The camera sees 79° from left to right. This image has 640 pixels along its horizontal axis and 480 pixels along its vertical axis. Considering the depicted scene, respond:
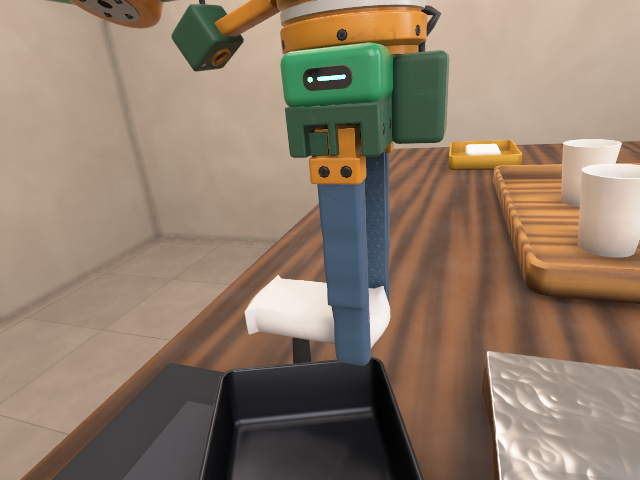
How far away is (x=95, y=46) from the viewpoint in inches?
93.06

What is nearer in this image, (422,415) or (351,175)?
(351,175)

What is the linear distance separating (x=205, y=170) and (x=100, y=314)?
1117 mm

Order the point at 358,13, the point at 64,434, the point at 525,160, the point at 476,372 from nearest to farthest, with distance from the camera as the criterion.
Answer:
the point at 358,13
the point at 476,372
the point at 525,160
the point at 64,434

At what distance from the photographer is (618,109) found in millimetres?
1762

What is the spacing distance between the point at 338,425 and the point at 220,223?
2.579 m

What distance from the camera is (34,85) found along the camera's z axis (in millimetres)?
2034

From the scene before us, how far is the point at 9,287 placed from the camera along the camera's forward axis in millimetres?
1963

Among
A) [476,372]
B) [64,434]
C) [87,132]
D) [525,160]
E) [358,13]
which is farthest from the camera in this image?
[87,132]

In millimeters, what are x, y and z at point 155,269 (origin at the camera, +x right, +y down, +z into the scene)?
(-1015, 182, 2380)

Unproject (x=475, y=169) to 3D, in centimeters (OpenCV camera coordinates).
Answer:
(37.0, -16.8, 91.9)

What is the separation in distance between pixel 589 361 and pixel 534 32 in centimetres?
193.9

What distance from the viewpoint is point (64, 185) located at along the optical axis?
7.269 feet

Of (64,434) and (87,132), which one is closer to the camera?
(64,434)

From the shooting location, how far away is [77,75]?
89.01 inches

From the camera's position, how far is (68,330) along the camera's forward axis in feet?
5.943

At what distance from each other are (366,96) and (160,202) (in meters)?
2.929

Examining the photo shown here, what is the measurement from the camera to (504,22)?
177.3cm

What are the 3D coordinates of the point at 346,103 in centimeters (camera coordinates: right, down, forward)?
(1.0, -5.2, 14.6)

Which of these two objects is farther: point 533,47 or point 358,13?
point 533,47

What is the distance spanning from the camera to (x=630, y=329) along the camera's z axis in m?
0.334

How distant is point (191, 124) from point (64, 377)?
1.626m

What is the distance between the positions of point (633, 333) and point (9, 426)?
170.6cm
